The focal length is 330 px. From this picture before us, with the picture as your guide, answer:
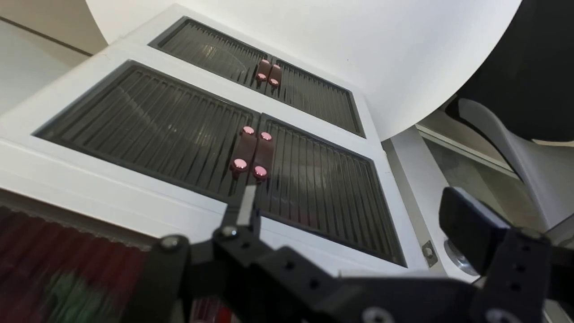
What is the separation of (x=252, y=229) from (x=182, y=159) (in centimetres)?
25.2

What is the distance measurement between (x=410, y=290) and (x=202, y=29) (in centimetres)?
69.5

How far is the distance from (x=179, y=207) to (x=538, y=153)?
83.3cm

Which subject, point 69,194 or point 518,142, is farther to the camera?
point 518,142

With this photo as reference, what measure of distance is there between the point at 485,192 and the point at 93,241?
1.209 metres

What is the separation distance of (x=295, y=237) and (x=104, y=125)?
23.1 centimetres

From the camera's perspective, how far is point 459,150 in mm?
1057

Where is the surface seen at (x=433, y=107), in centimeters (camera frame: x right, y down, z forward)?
(37.2, -13.6, 83.1)

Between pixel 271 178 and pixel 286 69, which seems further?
pixel 286 69

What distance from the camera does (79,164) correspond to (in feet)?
0.965

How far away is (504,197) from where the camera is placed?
1.162 metres

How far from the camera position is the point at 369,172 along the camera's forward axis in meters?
0.492

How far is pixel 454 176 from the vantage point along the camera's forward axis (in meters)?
1.109

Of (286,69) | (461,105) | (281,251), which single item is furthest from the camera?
(461,105)

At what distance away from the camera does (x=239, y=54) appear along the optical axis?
658mm

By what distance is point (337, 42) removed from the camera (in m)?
0.742

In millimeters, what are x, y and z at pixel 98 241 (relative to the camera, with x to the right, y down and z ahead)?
(-143, 61, 251)

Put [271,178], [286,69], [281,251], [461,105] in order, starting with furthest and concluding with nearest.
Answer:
[461,105], [286,69], [271,178], [281,251]

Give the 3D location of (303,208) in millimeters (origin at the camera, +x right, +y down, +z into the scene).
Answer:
(19, 53, 370)

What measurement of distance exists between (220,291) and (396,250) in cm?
30.3

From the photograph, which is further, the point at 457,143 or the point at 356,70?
the point at 457,143

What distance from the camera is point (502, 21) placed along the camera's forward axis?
2.301ft

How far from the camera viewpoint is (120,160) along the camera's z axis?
1.046ft
